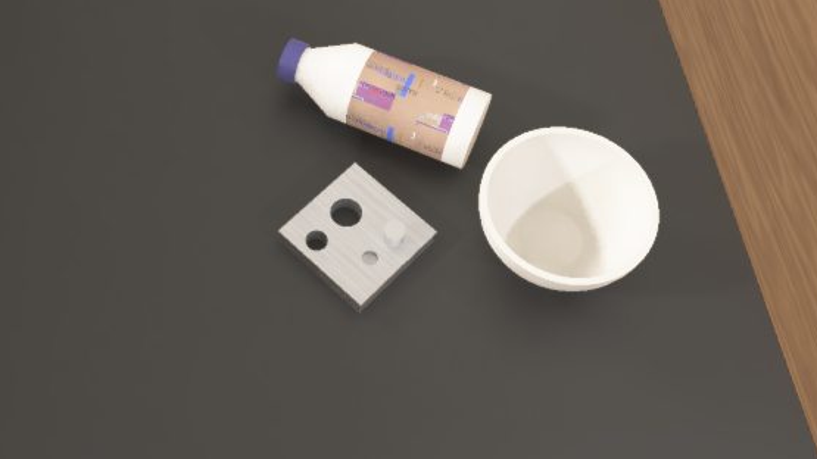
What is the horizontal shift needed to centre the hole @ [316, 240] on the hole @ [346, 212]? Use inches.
about 1.2in
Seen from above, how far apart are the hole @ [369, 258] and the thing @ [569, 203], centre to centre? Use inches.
about 5.0in
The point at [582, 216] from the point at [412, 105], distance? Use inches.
about 5.5in
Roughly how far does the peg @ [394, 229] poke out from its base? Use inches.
about 0.4in
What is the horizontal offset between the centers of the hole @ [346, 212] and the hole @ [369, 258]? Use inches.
about 1.5in
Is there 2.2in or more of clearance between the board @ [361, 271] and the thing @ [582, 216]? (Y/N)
N
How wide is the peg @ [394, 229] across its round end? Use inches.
about 0.6in
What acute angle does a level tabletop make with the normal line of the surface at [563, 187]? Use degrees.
about 44 degrees
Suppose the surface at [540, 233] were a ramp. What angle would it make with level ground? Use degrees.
about 0 degrees
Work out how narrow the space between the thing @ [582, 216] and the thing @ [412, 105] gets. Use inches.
about 0.8in
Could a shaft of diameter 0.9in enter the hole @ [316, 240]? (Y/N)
N
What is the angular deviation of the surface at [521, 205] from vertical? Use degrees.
about 48 degrees
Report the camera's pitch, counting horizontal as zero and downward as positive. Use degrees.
about 63 degrees
